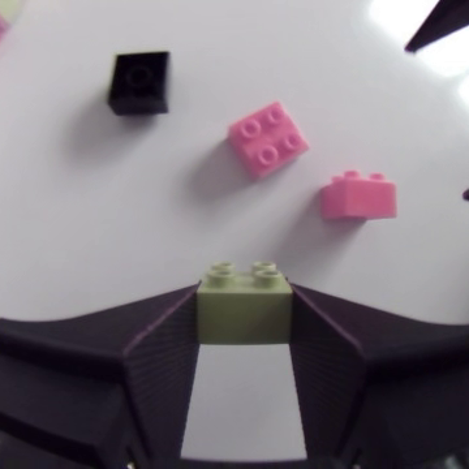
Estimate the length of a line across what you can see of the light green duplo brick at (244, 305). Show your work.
Actual size ≈ 2.5 cm
Endpoints: (244, 272), (244, 344)
Size in the image = 344 − 272 = 72 px
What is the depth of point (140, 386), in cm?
4.3
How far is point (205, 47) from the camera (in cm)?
16.6
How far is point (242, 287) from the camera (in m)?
0.095
